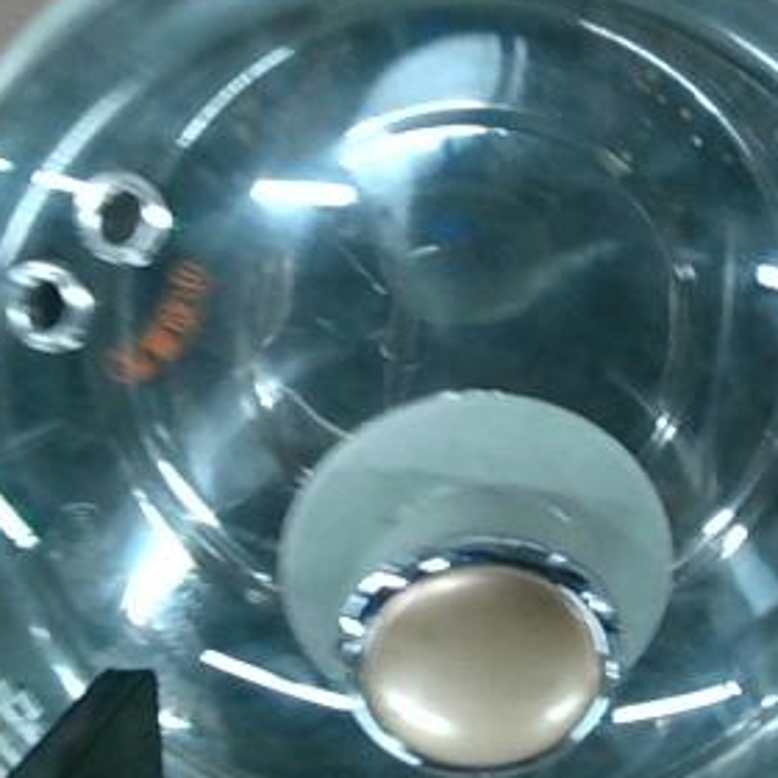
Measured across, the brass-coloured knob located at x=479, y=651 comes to 38 millimetres.
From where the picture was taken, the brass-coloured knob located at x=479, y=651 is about 171 millimetres away.
